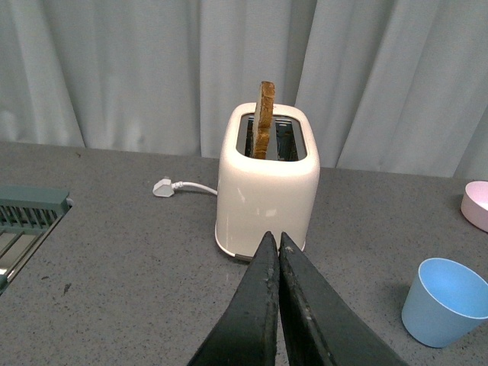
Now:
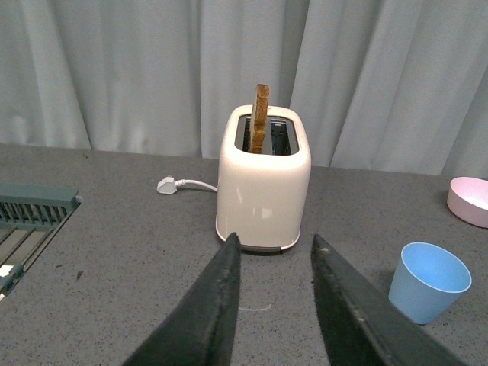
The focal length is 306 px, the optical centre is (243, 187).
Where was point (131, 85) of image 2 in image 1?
[126, 80]
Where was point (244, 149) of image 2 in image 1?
[246, 151]
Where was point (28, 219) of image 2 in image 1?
[16, 221]
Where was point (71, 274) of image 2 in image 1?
[58, 287]
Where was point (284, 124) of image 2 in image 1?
[289, 124]
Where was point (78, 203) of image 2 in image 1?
[69, 206]
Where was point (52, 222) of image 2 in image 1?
[41, 225]
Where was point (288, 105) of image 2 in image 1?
[294, 103]
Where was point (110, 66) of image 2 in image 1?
[104, 59]
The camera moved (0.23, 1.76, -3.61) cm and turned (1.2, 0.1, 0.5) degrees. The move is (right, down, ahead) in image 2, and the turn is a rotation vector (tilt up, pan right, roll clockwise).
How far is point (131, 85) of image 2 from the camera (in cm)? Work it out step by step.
Match in image 1: (126, 80)
Lens distortion: small
With the camera's turn undone = (126, 80) rotated by (-1.2, -0.1, -0.5) degrees = (125, 88)
Parallax in x = 125 - 131 = -6 px, too small to triangulate
Estimated depth ≈ 64.7 cm
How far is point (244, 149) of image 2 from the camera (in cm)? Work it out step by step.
Match in image 1: (246, 151)
Lens distortion: small
With the camera's turn undone = (246, 151) rotated by (-1.2, -0.1, -0.5) degrees = (245, 157)
Parallax in y = 157 - 149 = 8 px, too small to triangulate
Estimated depth ≈ 44.9 cm
